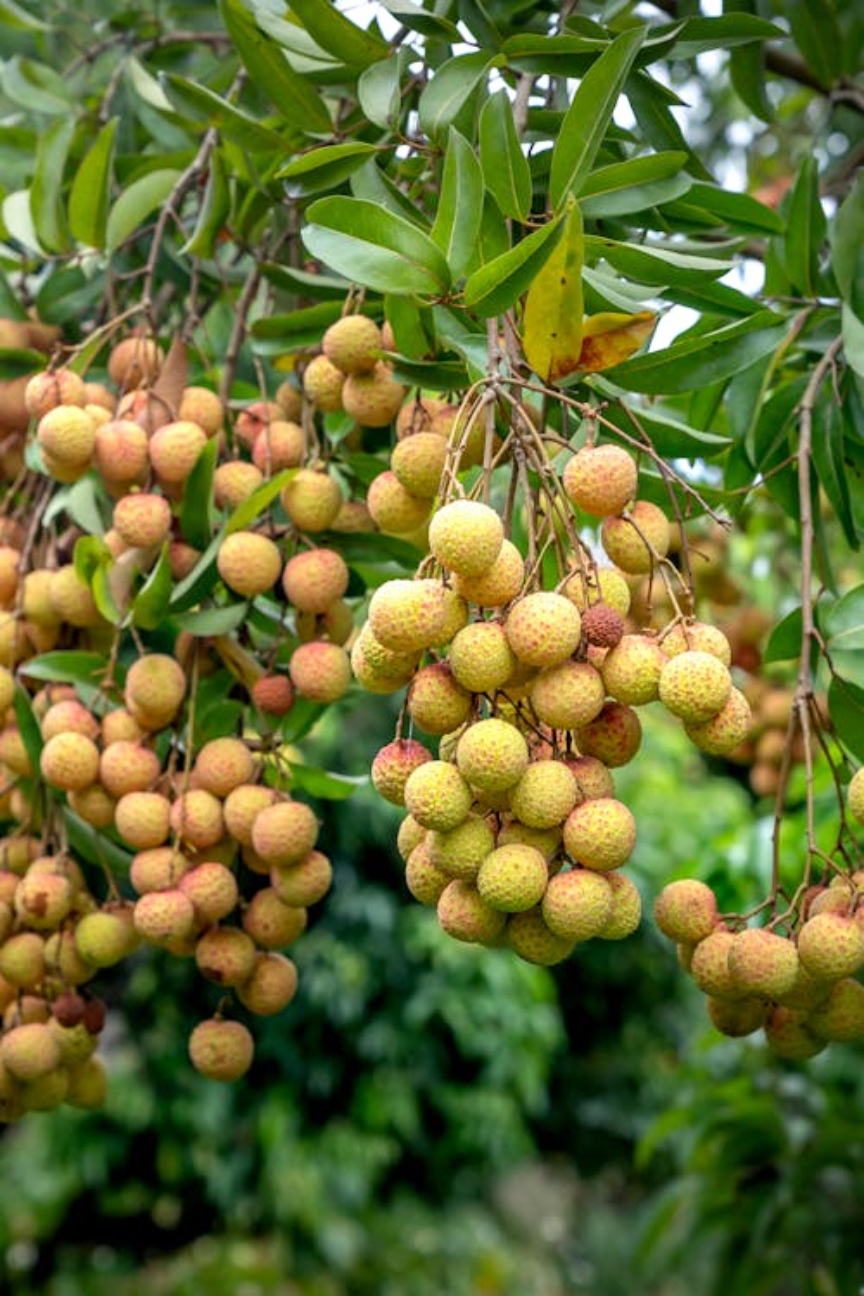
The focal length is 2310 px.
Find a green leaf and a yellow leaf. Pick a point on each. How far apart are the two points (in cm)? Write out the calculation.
Green leaf: at (590, 116), depth ≈ 92.9 cm
Yellow leaf: at (557, 306), depth ≈ 89.2 cm
Offset across the image ≈ 8.3 cm
Depth offset = 92.9 − 89.2 = 3.7 cm
Total distance = √(offset across the image² + depth offset²) = √(8.3² + 3.7²) = 9.1 cm
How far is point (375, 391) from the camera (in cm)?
104.6
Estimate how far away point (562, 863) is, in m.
0.88
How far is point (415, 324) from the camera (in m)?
0.99
